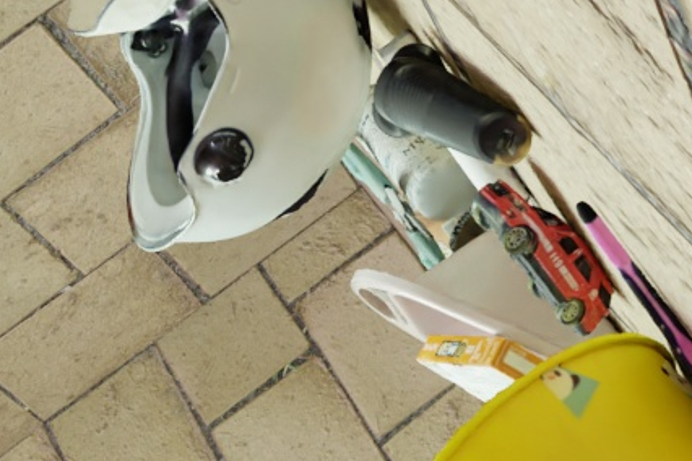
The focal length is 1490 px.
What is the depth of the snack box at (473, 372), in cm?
110.6
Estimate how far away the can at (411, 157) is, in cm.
121.2
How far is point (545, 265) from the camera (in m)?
0.900
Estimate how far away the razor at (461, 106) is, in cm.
87.3
